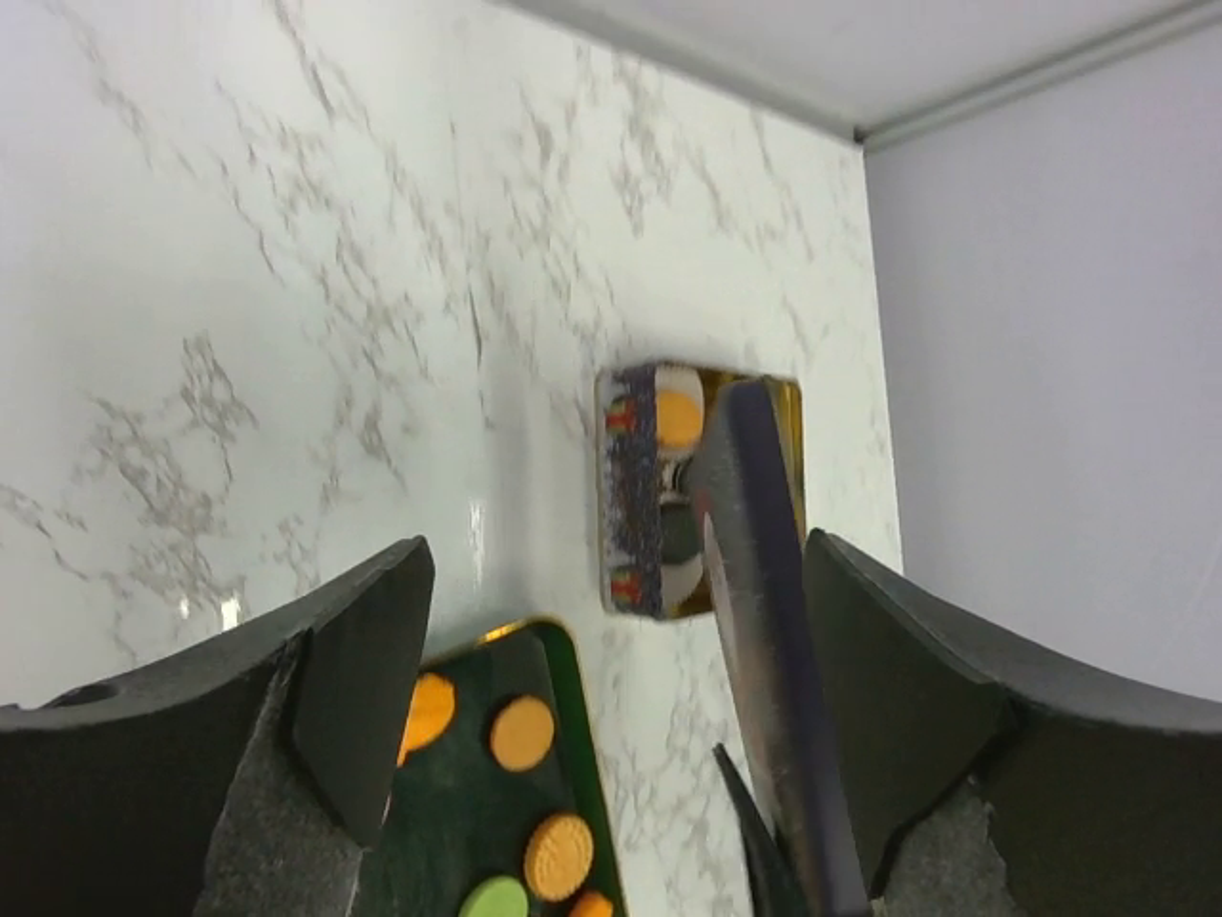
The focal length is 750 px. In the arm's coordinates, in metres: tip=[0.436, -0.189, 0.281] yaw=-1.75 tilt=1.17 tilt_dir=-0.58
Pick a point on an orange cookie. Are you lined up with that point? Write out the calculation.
Orange cookie: pixel (562, 841)
Spot straight below the gripper: (224, 560)
Error right in the image ≈ 0.198 m
Error up in the image ≈ -0.168 m
Image right, in the arm's axes = (cos(yaw), sin(yaw)) = (cos(-1.75), sin(-1.75)) = (-0.178, -0.984)
Image up, in the arm's axes = (-sin(yaw), cos(yaw)) = (0.984, -0.178)
Move = error right × image right + error up × image up = 0.198 × (-0.178, -0.984) + (-0.168) × (0.984, -0.178) = (-0.201, -0.165) m
Target = tip + move = (0.436, -0.189) + (-0.201, -0.165) = (0.235, -0.354) m
Length of the move = √((-0.201)² + (-0.165)²) = 0.260 m
Lined up (within 0.02 m)? 0.260 ≥ 0.02, so no
